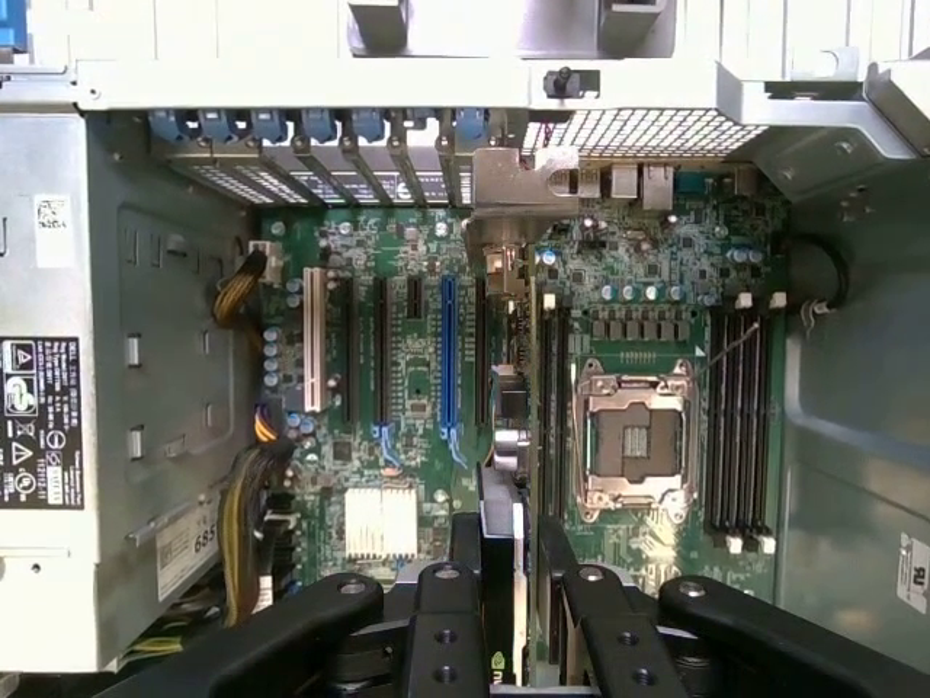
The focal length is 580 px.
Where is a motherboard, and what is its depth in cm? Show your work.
Location: (644, 320)
Edges: (263, 372), (781, 386)
Apparent size = sqrt((781 - 263)**2 + (386 - 372)**2) = 518 px
Real size ~ 31.8 cm
Distance = focal length * real size / apparent size = 580 * 31.8 / 518 = 35.6 cm
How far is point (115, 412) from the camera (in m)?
0.224
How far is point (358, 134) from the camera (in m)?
0.232
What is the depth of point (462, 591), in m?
0.106
